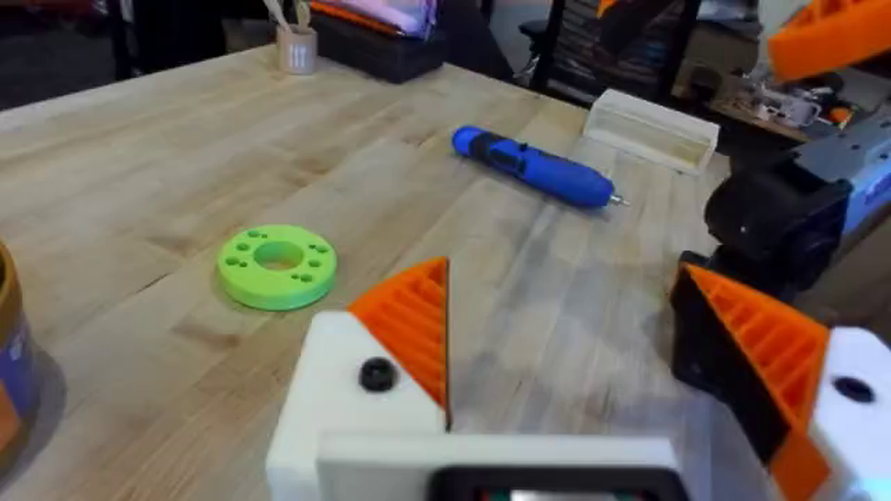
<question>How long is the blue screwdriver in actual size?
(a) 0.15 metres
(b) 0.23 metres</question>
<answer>(b)</answer>
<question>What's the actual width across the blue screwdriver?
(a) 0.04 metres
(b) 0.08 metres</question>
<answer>(a)</answer>
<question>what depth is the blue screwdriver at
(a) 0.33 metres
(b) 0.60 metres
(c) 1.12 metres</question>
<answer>(b)</answer>
